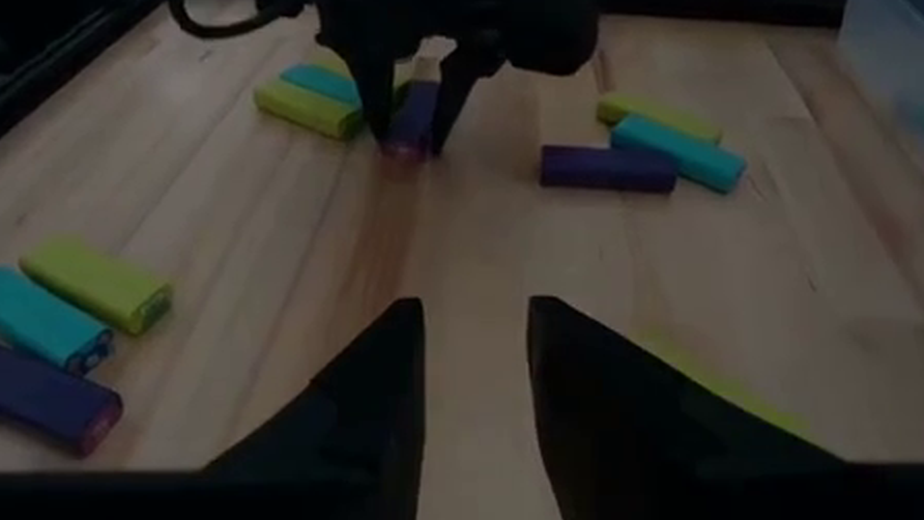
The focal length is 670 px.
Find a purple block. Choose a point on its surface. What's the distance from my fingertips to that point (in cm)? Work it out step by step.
Where the fingertips would meet: pixel (479, 328), depth ≈ 11.0 cm
Purple block: pixel (634, 170), depth ≈ 37.9 cm
Ahead = object depth − fingertip depth = 37.9 − 11.0 = 26.9 cm
Right of the fingertips ≈ 11.3 cm
Down from the fingertips ≈ -4.2 cm
Straight-line distance = √(ahead² + right² + down²) = √(26.9² + 11.3² + (-4.2)²) = 29.5 cm
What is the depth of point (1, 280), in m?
0.30
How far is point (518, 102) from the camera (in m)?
0.47
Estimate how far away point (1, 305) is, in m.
0.29
